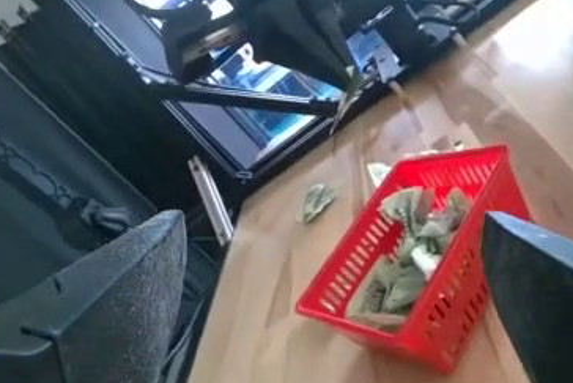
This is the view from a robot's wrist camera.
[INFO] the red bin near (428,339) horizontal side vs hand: right
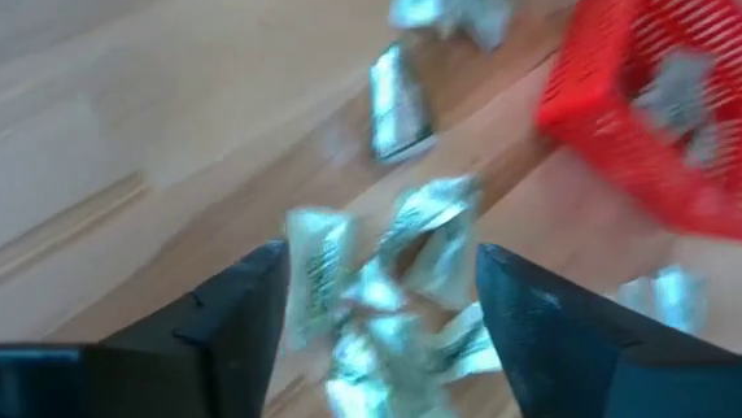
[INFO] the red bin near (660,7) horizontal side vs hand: right
